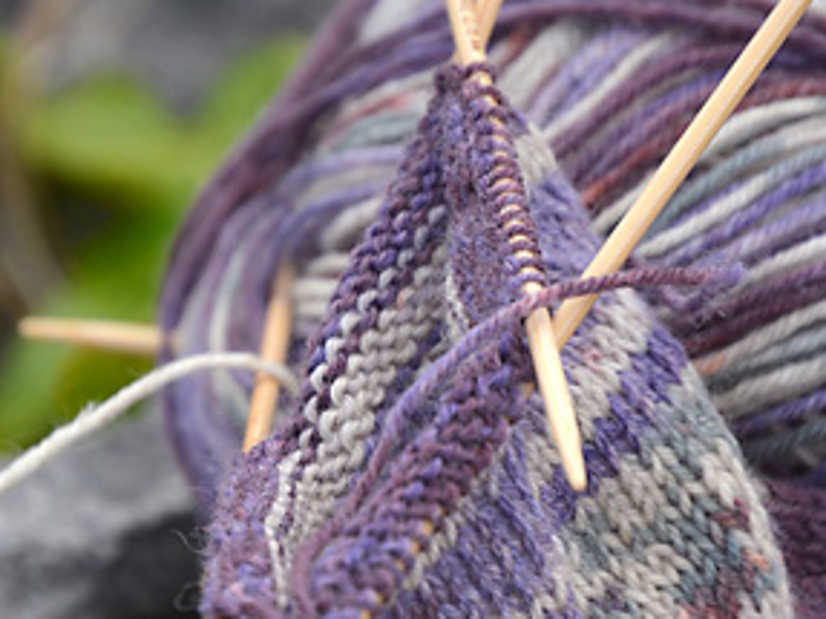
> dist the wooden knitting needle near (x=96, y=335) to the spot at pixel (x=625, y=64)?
Looks like 3.0 inches.
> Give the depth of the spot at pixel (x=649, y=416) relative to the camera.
Roughly 8.8 inches from the viewpoint.
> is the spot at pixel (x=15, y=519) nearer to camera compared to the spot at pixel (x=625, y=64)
Nope.
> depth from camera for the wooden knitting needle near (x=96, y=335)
11.5 inches from the camera.
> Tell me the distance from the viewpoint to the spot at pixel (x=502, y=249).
Around 8.5 inches.
